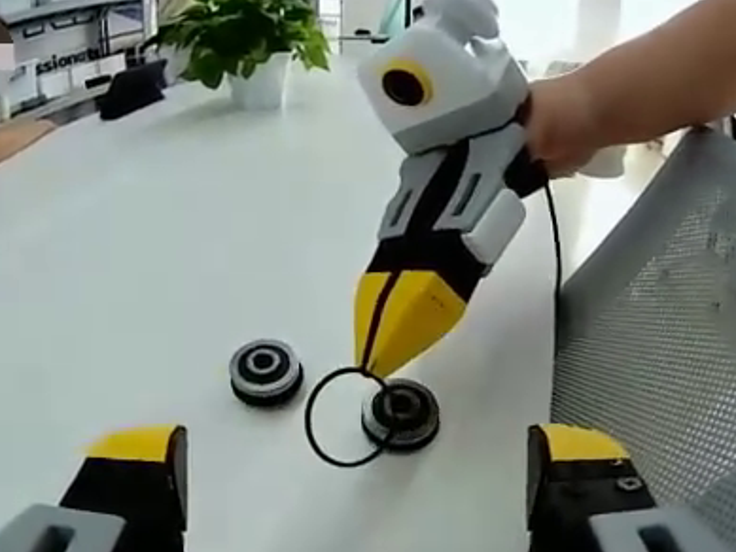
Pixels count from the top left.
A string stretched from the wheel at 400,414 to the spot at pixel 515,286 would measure 6.9 in.
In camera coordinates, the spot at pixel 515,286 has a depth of 12.8 in.
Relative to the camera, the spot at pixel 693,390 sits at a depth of 6.4 in.
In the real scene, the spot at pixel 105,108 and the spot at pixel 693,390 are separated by 46.6 in, point to point.
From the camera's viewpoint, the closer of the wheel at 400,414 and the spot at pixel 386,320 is the spot at pixel 386,320.
